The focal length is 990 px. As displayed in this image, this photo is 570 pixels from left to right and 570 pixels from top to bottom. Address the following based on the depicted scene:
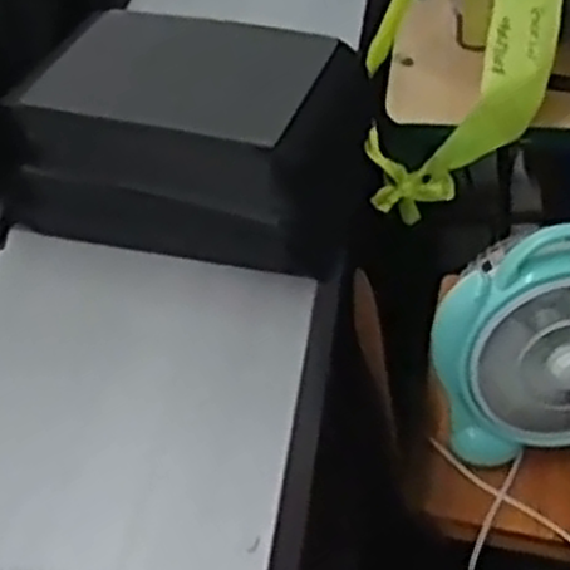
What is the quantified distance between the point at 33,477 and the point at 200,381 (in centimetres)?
12.6

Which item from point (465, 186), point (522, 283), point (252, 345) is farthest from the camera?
point (465, 186)

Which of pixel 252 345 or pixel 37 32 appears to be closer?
pixel 252 345

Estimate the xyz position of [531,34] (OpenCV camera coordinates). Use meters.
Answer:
(0.215, -0.217, 0.836)

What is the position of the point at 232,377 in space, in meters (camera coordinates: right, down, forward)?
(-0.036, 0.062, 0.697)

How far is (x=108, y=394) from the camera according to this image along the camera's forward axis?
70.7 centimetres

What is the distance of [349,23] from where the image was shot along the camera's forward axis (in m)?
1.03

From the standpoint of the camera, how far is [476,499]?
97.9 centimetres

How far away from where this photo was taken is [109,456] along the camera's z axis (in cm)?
68.1

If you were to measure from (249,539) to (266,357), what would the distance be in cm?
12.8

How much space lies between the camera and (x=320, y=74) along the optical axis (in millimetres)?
752

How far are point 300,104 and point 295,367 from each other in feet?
0.63

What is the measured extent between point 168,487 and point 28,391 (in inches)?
5.26

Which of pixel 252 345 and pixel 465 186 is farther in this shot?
pixel 465 186

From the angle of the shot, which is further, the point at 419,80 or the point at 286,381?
the point at 419,80

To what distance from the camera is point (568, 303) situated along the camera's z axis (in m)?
0.95

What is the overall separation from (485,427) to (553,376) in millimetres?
91

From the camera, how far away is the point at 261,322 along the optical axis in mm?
722

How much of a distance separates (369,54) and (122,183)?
316mm

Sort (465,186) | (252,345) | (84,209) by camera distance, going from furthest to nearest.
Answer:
(465,186), (84,209), (252,345)

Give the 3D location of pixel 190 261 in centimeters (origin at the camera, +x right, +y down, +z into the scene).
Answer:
(-7.4, -1.9, 77.5)

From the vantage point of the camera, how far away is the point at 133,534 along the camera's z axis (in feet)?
2.11

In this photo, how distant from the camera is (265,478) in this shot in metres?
0.65
